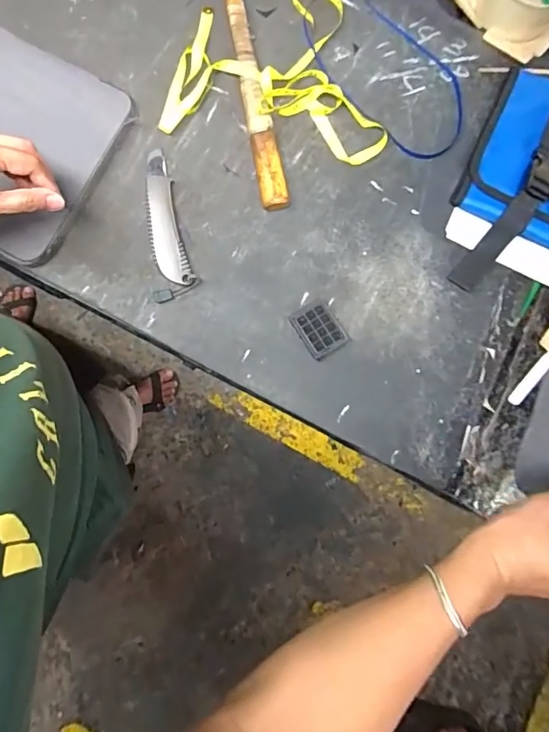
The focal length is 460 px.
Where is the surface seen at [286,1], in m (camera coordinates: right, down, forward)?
(0.015, -0.438, 0.498)

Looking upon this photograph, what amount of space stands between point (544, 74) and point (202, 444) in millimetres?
1145

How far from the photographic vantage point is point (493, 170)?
1.635ft

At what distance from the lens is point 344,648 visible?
0.38 metres

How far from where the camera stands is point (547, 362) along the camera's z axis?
22.39 inches

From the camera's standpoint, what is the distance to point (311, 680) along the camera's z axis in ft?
1.20

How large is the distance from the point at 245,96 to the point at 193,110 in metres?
0.06

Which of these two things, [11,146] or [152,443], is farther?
[152,443]

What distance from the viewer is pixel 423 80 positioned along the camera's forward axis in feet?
1.72

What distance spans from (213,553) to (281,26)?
1.32 meters

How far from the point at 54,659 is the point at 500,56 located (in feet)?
5.51

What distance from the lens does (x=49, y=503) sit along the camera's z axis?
0.947 ft

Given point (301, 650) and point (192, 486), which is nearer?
point (301, 650)

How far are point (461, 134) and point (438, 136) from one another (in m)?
0.02

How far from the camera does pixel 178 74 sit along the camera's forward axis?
0.48 meters

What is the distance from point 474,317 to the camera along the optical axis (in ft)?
1.76

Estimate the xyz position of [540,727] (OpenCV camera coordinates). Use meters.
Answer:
(0.755, 1.023, 1.610)

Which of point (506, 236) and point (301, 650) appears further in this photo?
point (506, 236)

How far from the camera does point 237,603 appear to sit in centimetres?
142.4

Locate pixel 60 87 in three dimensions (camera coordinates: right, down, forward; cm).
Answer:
(-23.9, -31.2, 45.4)

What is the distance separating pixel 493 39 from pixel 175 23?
38.1cm

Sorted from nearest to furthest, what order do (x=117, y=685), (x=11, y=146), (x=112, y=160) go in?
(x=11, y=146)
(x=112, y=160)
(x=117, y=685)

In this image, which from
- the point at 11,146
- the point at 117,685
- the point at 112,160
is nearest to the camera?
the point at 11,146
